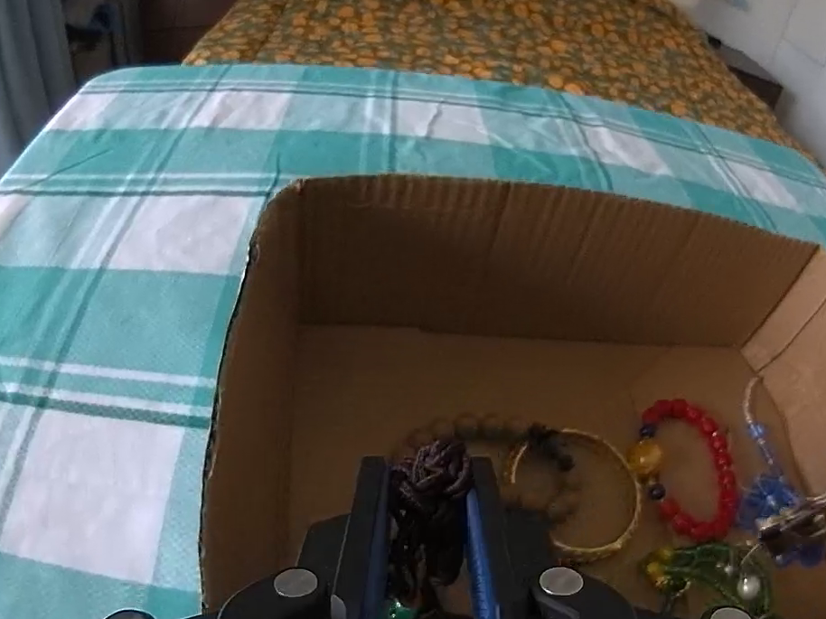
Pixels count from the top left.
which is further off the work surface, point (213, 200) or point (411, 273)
point (411, 273)
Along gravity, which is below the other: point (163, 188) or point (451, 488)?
point (163, 188)
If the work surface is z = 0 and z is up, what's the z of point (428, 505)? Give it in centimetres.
10.8
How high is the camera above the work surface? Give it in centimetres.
21.6
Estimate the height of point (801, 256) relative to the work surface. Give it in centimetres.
8.2
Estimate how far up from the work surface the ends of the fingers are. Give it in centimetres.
9.6
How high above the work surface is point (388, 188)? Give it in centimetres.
9.1
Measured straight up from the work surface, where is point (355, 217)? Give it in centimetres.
7.6
